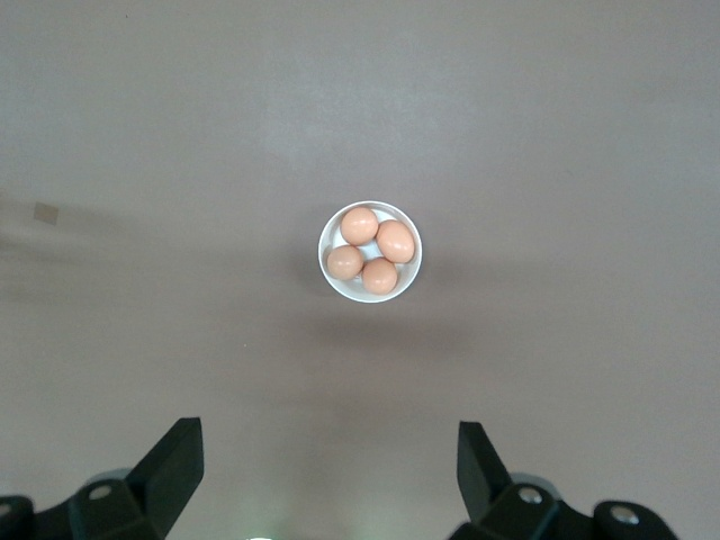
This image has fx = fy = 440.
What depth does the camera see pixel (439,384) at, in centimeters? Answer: 58.7 cm
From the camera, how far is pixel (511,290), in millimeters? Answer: 557 mm
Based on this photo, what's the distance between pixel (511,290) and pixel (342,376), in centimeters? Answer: 24.9 cm
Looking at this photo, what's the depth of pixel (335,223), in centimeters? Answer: 51.5 cm
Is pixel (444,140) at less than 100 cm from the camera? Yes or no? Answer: yes
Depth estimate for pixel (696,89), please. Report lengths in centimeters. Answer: 50.1 cm
